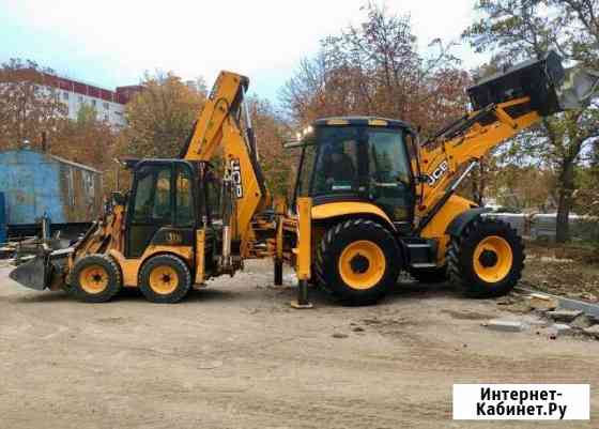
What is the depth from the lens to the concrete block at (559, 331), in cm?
616.4
